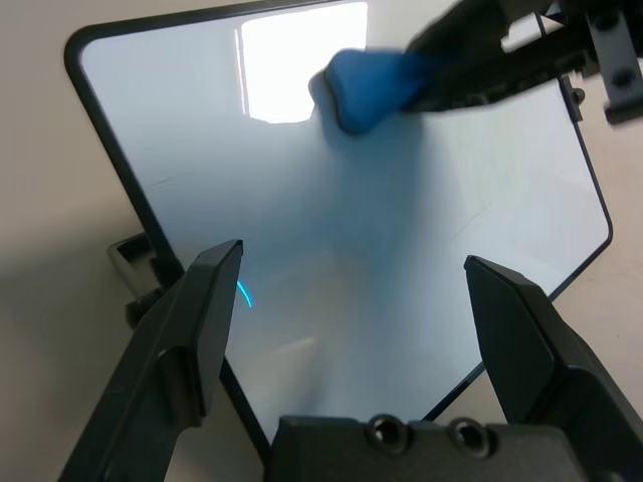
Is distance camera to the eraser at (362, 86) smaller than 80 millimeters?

Nope.

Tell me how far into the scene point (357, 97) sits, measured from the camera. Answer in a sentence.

It's about 180 millimeters away.

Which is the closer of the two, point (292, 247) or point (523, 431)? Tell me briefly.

point (523, 431)

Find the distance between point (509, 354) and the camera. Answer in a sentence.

Point (509, 354) sits about 96 millimeters away.

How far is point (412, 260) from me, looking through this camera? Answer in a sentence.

It's about 206 millimeters away.

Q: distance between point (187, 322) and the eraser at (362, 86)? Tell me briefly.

140 millimeters or so.

